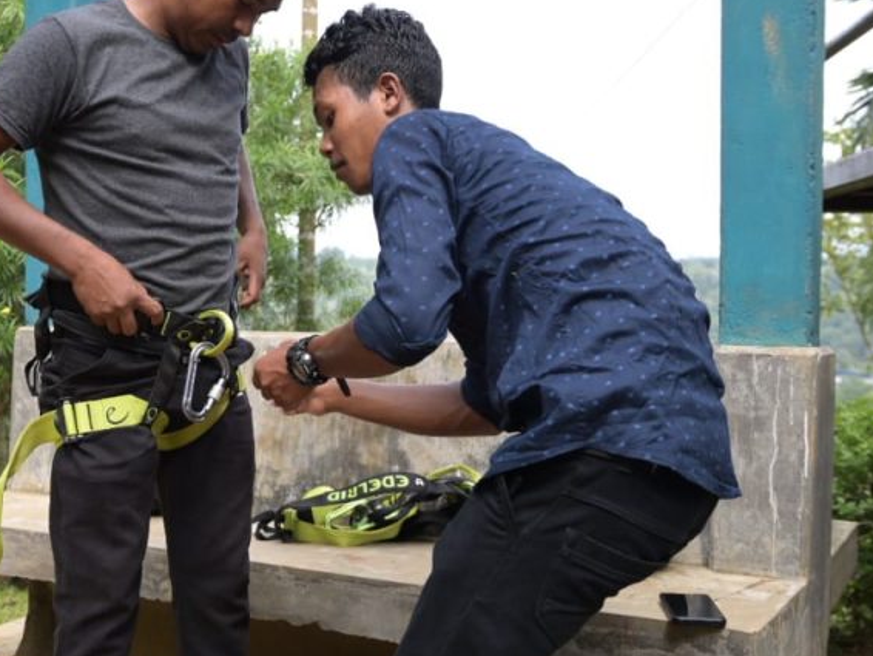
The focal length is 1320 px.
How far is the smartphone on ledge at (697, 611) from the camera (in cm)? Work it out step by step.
Endpoints: (660, 606), (722, 612)
Real span: about 12.0 cm
Apparent span = sqrt((722 - 660)^2 + (612 - 606)^2) = 62 px
Depth = focal length * real span / apparent span = 1320 * 12.0 / 62 = 255.5 cm
